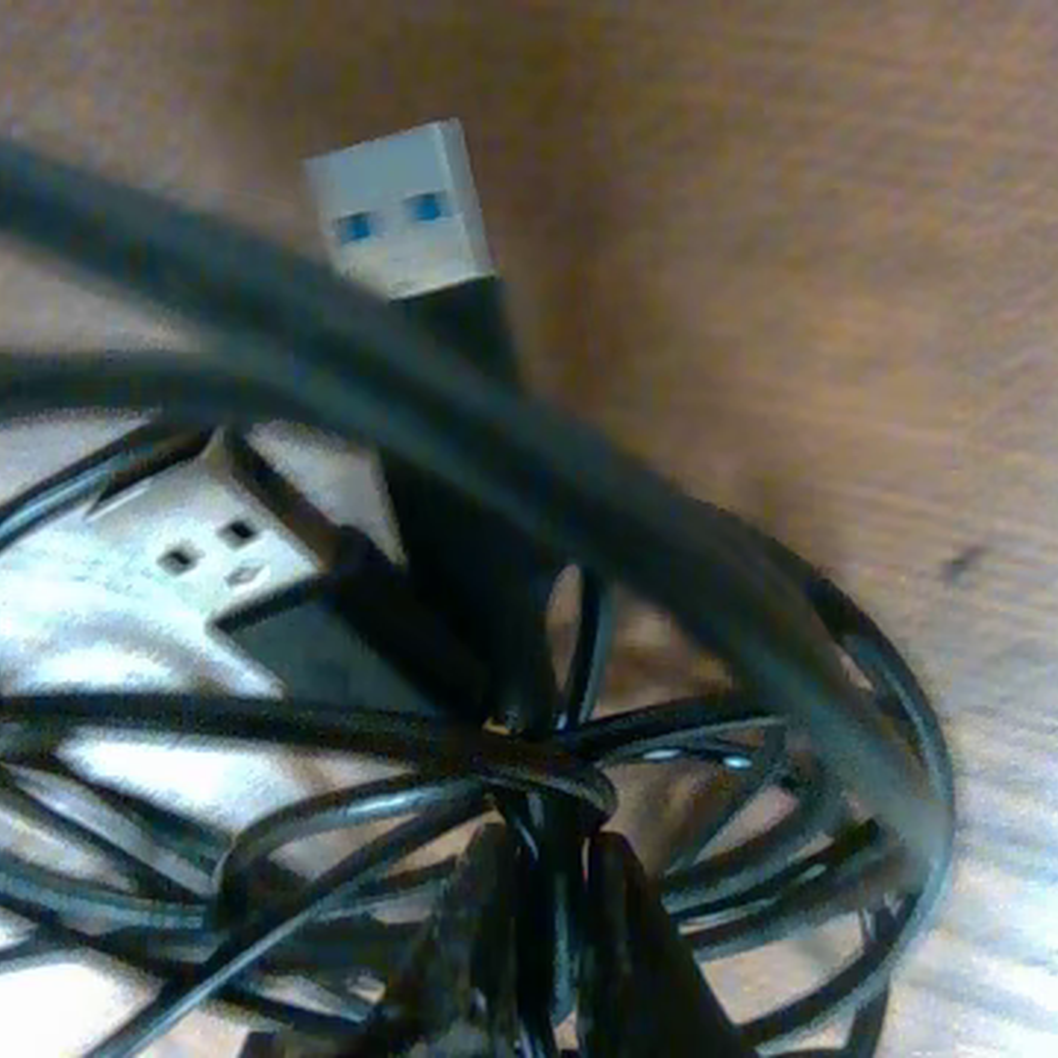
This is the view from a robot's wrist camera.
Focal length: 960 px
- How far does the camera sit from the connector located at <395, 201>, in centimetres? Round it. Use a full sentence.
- Seen from the camera, the connector located at <395, 201> lies at a depth of 11cm.
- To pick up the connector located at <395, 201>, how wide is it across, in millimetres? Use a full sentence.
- The width across the connector located at <395, 201> works out to 19mm.
